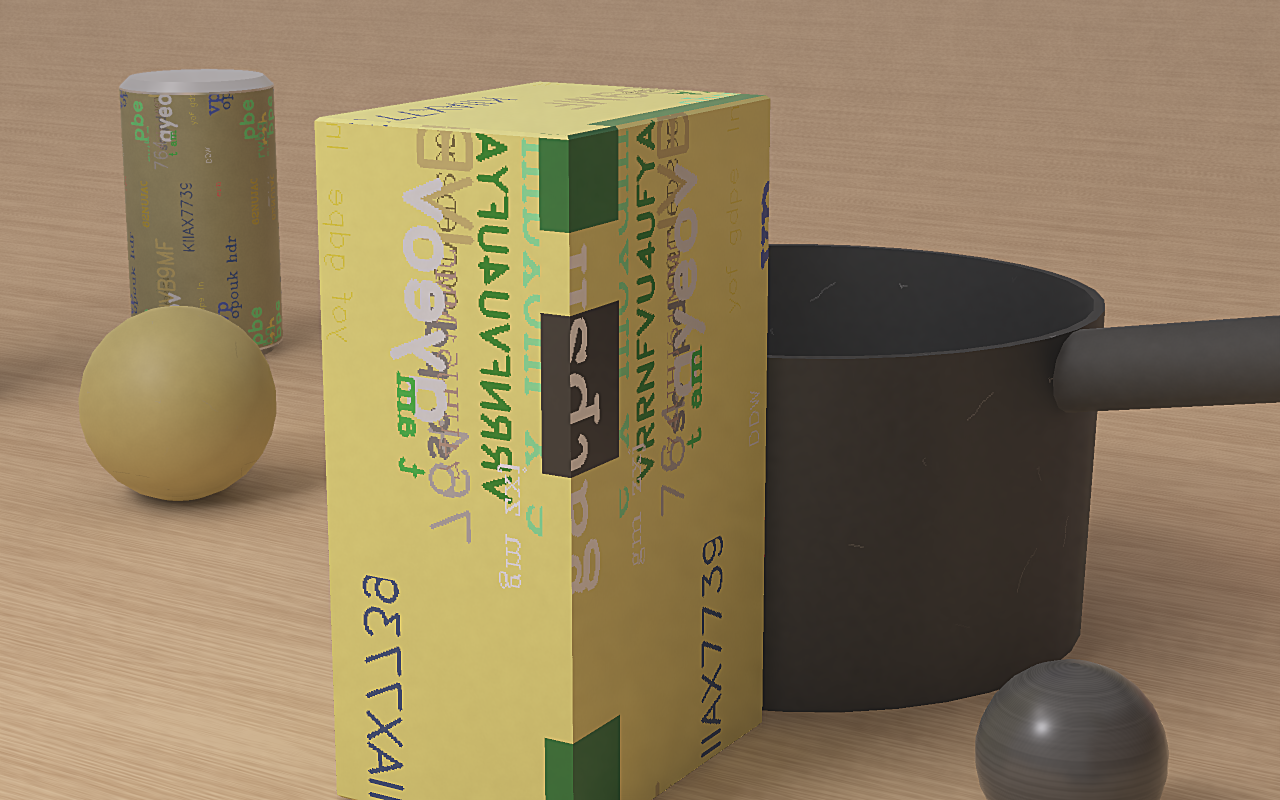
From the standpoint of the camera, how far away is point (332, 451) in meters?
0.52

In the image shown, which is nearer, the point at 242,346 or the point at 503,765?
the point at 503,765

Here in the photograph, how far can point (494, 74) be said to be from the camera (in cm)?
225.3

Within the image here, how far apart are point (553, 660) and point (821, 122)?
1.40 metres

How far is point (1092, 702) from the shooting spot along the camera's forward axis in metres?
0.50

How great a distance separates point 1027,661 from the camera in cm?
62.0

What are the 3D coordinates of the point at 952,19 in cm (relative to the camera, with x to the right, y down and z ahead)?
(40.3, -49.0, 295.8)

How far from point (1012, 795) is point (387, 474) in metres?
0.16

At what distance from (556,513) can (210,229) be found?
0.52m

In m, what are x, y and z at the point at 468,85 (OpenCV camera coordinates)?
(-0.161, -0.295, 2.151)

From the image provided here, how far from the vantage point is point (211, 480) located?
2.536 feet

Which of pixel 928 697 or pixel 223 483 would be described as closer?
pixel 928 697

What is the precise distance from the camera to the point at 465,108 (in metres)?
0.52

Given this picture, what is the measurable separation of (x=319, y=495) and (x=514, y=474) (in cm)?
31.1

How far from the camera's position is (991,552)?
1.973 feet

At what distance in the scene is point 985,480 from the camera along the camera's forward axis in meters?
0.59

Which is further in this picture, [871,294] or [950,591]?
[871,294]
